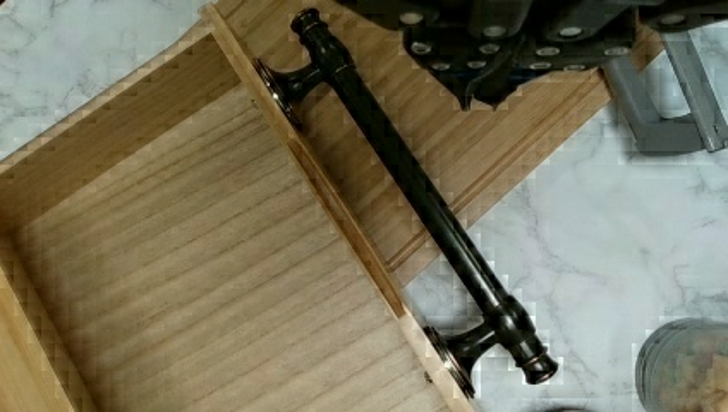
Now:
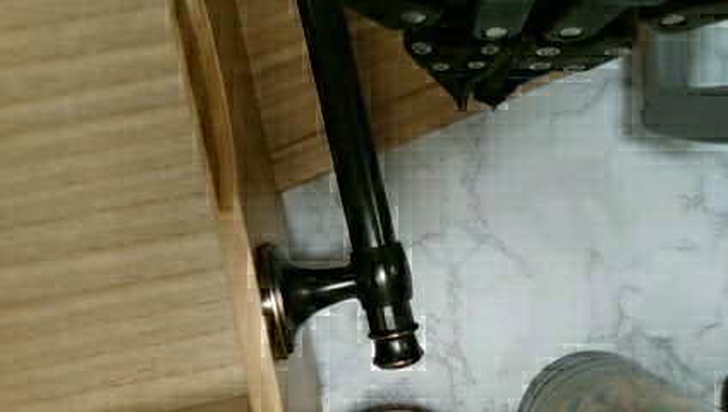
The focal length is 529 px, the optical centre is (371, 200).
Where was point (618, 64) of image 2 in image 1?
[606, 111]
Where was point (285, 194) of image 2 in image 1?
[408, 288]
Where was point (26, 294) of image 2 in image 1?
out of view
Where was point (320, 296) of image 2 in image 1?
[475, 349]
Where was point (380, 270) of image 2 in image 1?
[507, 318]
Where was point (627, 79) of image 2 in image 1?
[615, 121]
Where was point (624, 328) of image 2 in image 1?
[687, 297]
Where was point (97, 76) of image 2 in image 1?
[256, 254]
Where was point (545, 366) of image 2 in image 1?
[642, 344]
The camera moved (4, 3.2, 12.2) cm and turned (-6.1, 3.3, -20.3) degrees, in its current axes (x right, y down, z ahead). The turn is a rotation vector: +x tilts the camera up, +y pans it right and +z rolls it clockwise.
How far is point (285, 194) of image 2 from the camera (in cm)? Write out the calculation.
Match in image 1: (408, 288)
Lens distortion: small
Without the rotation = (408, 288) rotated by (6.1, -3.3, 20.3) degrees = (355, 234)
Shift in x = 355 - 285 = 70 px
Pixels from centre = 355 - 371 = -16 px
Depth = (focal length * move right - pixels from centre * move ahead) / shift = (529 * 4 - (-16) * 12.2) / 70 = (2116 - (-195.2)) / 70 = 2311.2 / 70 = 33.0 cm
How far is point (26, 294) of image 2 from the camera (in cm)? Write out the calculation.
Match in image 1: out of view, so can't triangulate
Depth by eye: about 31.2 cm
